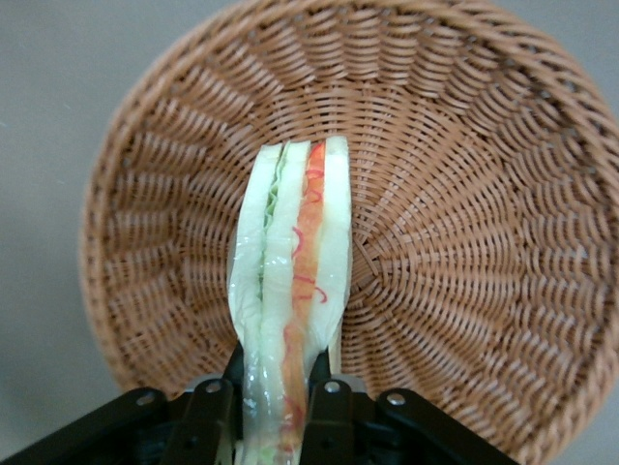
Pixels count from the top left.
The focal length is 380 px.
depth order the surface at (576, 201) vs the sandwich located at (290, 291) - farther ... the surface at (576, 201)
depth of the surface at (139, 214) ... 0.220 m
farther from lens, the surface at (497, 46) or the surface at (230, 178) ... the surface at (230, 178)
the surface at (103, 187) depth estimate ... 0.199 m
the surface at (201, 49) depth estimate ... 0.181 m
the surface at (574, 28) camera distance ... 0.216 m
